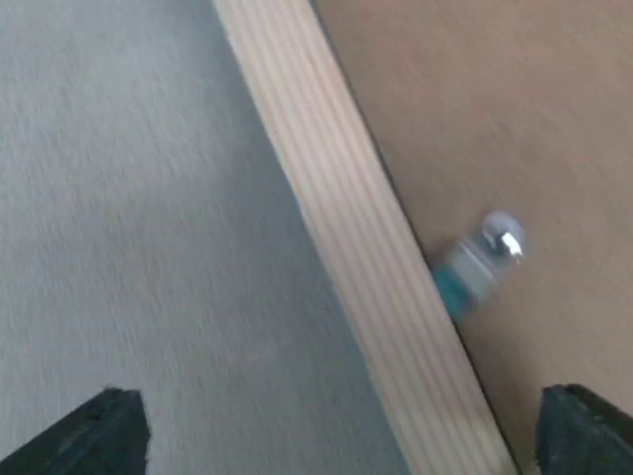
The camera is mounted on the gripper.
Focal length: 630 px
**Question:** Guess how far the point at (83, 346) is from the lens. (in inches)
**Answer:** 4.6

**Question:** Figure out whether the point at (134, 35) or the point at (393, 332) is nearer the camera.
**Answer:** point at (393, 332)

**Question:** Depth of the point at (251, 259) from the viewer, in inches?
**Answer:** 4.6

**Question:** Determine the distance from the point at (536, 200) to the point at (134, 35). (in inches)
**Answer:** 3.3

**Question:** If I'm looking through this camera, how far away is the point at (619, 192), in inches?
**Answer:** 4.4

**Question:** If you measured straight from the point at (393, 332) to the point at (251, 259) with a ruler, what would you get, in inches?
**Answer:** 1.3

